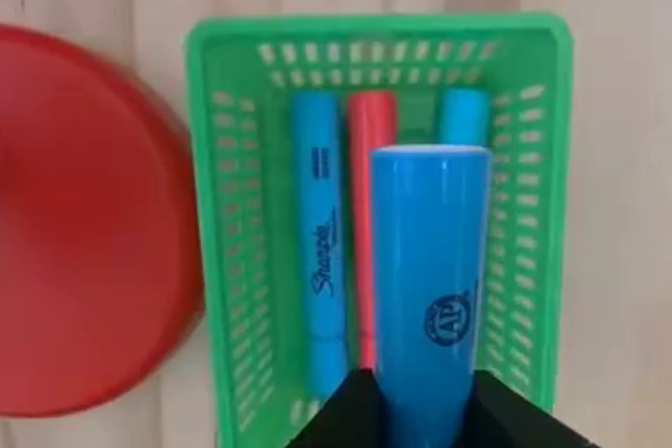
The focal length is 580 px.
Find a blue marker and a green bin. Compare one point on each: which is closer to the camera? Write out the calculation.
Blue marker: at (425, 297), depth: about 8.7 cm
Green bin: at (228, 244), depth: about 19.0 cm
Comparison: 8.7 < 19.0
Answer: blue marker
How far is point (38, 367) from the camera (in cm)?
21.7
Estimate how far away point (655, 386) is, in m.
0.258
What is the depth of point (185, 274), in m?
0.212
